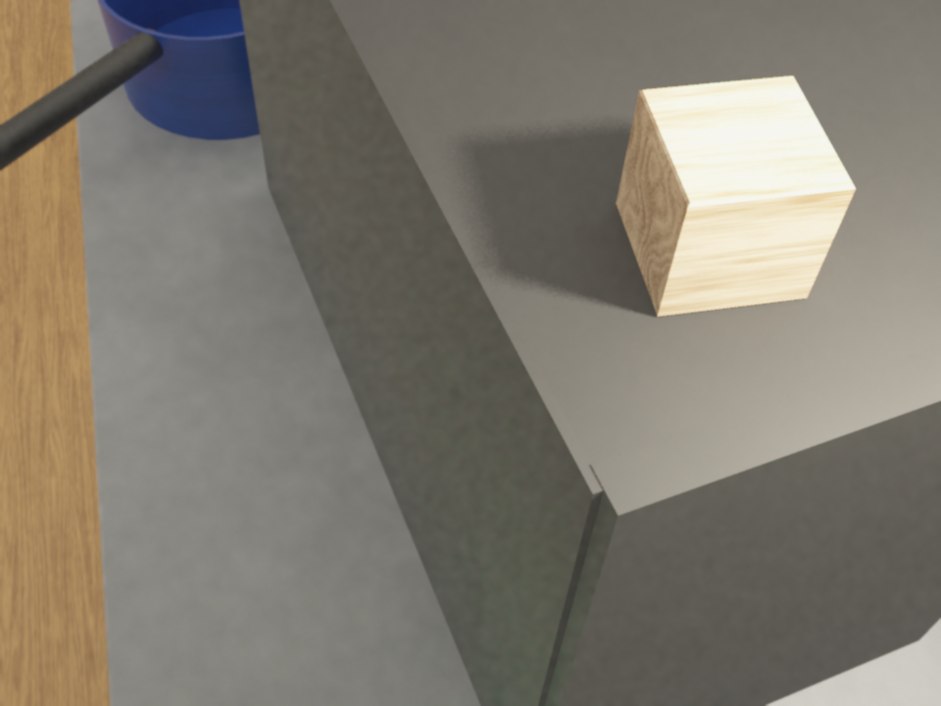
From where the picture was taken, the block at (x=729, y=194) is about 311 mm away.
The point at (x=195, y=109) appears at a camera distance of 810 mm.
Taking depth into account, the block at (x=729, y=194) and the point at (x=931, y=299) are 95 mm apart.
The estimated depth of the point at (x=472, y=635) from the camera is 543 mm.
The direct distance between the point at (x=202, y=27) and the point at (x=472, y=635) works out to 599 mm.
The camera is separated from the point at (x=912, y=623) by 567 mm.
